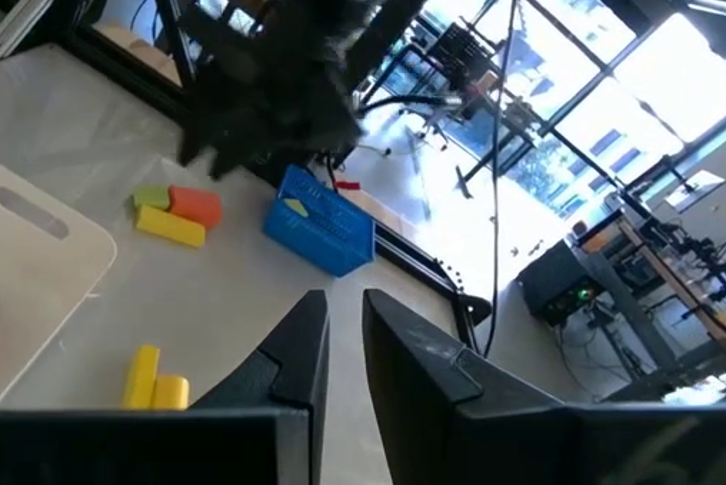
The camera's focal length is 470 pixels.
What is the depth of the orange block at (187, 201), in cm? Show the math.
Real span ≈ 6.0 cm
Edges: (169, 193), (220, 215)
Span in pixels = √((220 − 169)² + (215 − 193)²) = 56 px
Depth = focal length × real span ÷ span in pixels = 470 × 6.0 ÷ 56 = 50.4 cm
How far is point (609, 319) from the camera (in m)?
3.335
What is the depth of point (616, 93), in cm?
402.7
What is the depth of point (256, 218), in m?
0.612
